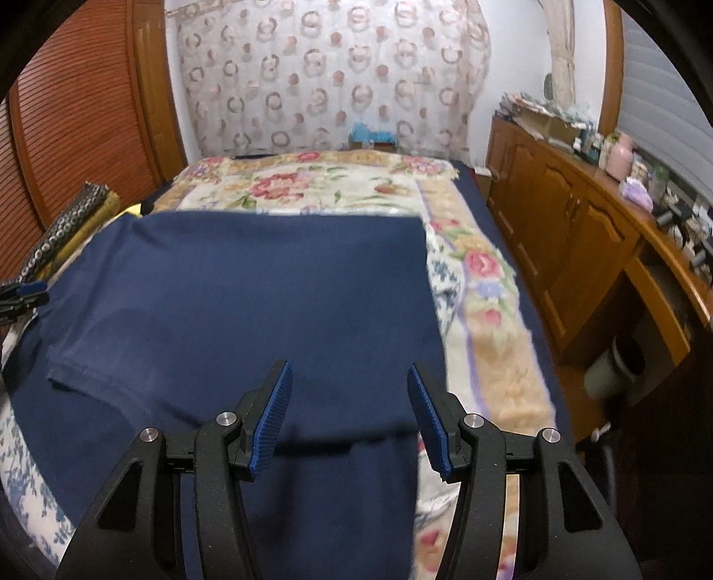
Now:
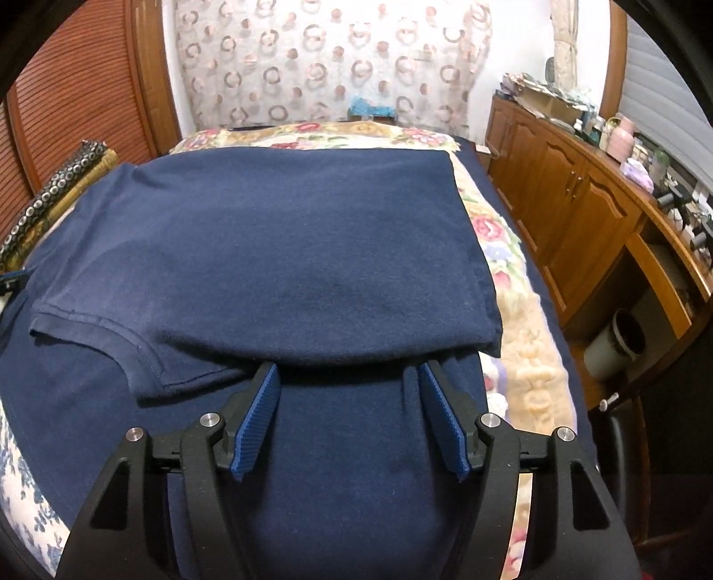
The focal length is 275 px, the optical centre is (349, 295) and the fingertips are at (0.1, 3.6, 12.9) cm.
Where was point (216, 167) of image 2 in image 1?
[209, 230]
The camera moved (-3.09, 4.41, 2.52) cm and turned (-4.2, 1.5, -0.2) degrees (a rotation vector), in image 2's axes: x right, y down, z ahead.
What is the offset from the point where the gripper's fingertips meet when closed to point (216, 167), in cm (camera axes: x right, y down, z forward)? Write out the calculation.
Match in image 1: (209, 230)
Lens distortion: too large to triangulate
Estimated depth ≈ 25.0 cm
Right of the camera ≈ -14.4 cm
Down from the camera ≈ -13.9 cm
From the fingertips = (right, down, depth) - fingertips = (-14.4, -13.9, 25.0) - (0.1, 3.6, 12.9) = (-14.5, -17.5, 12.1) cm
Is that point where the fingertips would close? no
